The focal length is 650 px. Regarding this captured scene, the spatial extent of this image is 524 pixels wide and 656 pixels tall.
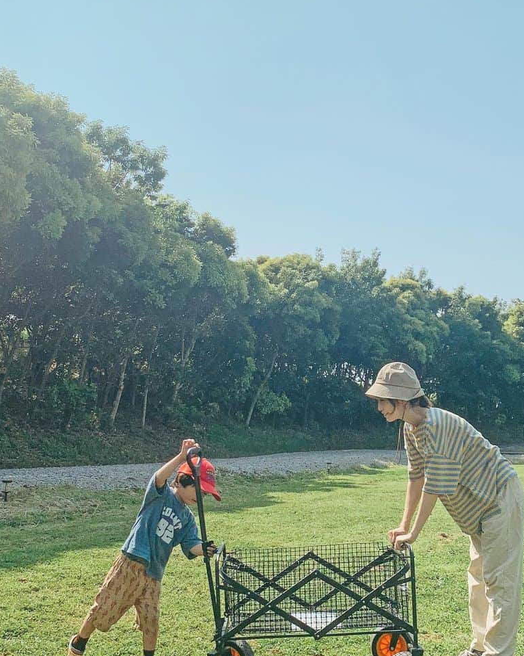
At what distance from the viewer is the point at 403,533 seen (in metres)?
4.35

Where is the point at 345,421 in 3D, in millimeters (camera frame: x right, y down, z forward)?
(5164, 5739, 39840)

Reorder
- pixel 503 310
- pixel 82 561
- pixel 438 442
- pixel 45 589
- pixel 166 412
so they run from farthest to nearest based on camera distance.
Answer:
pixel 503 310 → pixel 166 412 → pixel 82 561 → pixel 45 589 → pixel 438 442

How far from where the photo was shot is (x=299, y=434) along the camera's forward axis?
35.2m

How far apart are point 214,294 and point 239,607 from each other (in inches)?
931

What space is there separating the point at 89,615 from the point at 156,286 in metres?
20.0

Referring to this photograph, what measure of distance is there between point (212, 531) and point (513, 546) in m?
6.87

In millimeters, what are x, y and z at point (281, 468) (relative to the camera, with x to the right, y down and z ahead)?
(723, 5038, 23249)

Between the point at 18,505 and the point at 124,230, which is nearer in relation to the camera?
the point at 18,505

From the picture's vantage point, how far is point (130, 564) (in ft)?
14.6

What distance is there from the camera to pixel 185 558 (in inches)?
325

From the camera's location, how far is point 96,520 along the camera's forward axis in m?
11.8

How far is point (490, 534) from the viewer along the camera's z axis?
14.0ft

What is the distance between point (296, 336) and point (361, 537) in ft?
78.2

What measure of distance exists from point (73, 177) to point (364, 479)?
1262 centimetres

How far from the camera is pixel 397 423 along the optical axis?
3983cm

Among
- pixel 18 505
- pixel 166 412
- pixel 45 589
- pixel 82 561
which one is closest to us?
pixel 45 589

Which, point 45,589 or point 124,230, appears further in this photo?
point 124,230

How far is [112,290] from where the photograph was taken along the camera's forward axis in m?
22.7

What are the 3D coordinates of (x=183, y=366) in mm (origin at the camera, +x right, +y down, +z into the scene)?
(-3503, 1747, 29401)

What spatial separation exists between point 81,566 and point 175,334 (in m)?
22.0

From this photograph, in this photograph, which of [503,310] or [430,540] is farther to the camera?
[503,310]

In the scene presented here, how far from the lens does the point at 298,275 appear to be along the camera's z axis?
3504 centimetres
